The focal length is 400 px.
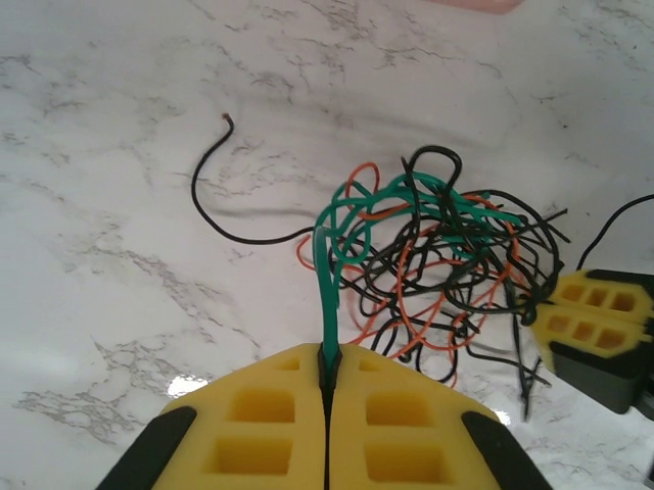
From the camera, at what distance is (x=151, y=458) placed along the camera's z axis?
5.3 centimetres

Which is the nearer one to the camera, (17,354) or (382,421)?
(382,421)

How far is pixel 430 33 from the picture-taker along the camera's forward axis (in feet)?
0.780

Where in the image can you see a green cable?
(329, 301)

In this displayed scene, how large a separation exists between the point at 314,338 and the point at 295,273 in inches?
1.65

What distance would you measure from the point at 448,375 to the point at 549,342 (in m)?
0.077

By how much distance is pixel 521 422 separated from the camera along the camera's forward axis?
0.264 meters

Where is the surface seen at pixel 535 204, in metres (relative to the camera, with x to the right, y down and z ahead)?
(0.135, -0.025, 0.253)

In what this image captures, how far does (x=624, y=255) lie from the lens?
263 mm

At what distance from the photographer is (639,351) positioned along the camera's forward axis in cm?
16.5

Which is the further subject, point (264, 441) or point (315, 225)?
point (315, 225)

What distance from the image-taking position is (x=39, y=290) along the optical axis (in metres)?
0.224

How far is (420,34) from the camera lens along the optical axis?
23.7 cm

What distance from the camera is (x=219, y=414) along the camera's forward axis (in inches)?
2.49

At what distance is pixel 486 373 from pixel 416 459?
8.82 inches

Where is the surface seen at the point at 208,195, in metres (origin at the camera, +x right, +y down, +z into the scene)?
(-0.067, -0.028, 0.231)

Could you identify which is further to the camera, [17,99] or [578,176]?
[578,176]

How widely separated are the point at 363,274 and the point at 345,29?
5.70 inches
